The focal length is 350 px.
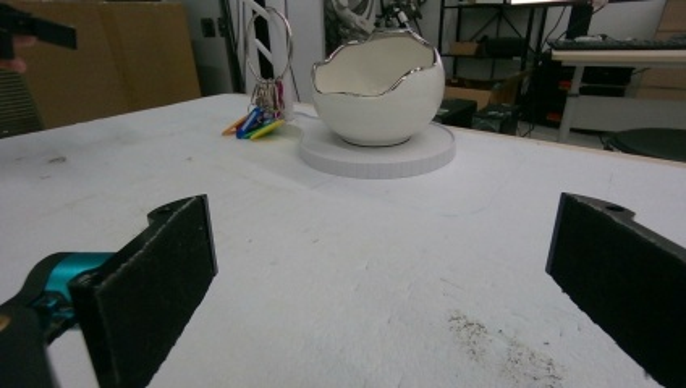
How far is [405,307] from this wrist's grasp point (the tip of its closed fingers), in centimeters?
8.4

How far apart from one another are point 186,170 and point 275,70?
17.4 centimetres

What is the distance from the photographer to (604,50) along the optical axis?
1.147 metres

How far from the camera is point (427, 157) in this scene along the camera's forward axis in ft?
1.060

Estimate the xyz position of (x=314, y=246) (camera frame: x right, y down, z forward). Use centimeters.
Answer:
(-1.8, 3.4, 22.9)

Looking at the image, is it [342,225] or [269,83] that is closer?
[342,225]

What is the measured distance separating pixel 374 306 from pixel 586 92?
2.276 m

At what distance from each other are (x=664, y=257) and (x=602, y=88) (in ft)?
7.694

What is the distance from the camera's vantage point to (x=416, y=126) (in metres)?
0.337

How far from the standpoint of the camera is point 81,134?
20.24 inches

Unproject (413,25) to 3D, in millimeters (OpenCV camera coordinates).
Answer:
(678, -1609, 3308)

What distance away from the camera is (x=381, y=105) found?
30.7 cm

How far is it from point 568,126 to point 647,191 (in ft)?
5.112

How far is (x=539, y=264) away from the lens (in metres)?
0.201

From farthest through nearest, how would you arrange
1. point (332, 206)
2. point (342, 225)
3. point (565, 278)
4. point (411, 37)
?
point (411, 37)
point (332, 206)
point (342, 225)
point (565, 278)

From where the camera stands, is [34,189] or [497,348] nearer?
[497,348]

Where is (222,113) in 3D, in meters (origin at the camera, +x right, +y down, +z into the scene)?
(-0.200, -0.136, 0.588)

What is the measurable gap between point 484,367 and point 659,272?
100 millimetres

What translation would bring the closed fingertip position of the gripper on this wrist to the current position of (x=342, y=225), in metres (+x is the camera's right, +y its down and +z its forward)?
(-0.009, 0.014, 0.138)

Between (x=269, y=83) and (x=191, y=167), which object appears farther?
(x=269, y=83)

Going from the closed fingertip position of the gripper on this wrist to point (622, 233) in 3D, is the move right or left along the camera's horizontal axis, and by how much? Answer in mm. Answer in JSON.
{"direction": "right", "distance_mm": 48}

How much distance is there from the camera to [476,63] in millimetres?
3152

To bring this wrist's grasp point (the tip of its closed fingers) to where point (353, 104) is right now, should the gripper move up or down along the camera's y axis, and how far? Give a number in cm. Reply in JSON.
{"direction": "up", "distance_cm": 8.8}

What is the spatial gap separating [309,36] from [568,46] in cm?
183.1

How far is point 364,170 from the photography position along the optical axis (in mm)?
318

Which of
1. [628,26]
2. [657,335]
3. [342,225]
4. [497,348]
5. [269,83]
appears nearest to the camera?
[657,335]

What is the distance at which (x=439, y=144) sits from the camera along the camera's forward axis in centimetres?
35.2
